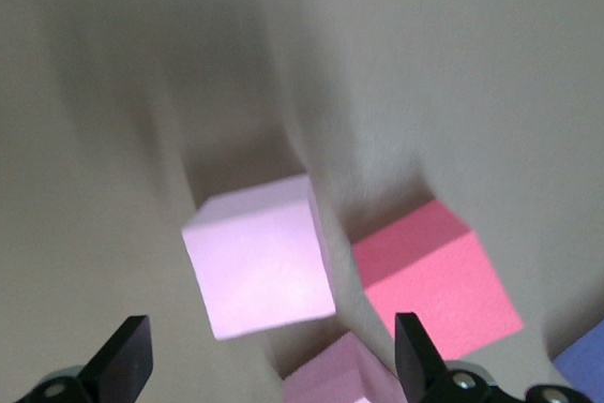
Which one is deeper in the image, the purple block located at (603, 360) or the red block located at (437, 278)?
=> The purple block, by depth.
